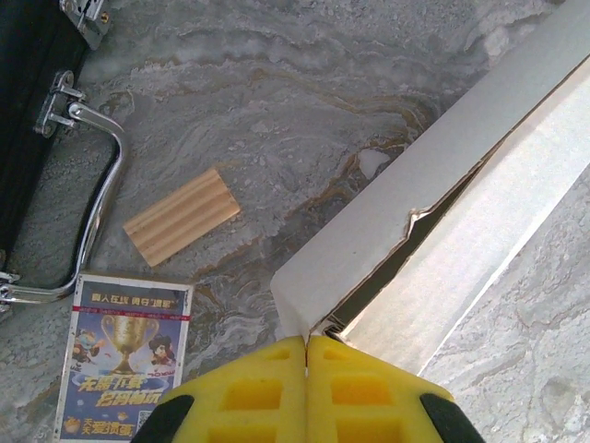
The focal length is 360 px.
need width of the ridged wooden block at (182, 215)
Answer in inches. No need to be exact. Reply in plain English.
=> The span of the ridged wooden block at (182, 215) from edge to edge is 1 inch.
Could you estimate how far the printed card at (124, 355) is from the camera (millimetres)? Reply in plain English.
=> In this image, the depth of the printed card at (124, 355) is roughly 191 millimetres.
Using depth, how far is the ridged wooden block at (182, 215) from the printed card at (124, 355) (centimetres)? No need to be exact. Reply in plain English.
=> Measured point to point, the ridged wooden block at (182, 215) and the printed card at (124, 355) are 8 centimetres apart.
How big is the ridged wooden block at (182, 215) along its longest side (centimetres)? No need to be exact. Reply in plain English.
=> In the real world, the longest dimension of the ridged wooden block at (182, 215) is about 6 centimetres.
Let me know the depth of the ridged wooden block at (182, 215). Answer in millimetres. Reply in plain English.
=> From the lens, the ridged wooden block at (182, 215) is about 203 millimetres away.
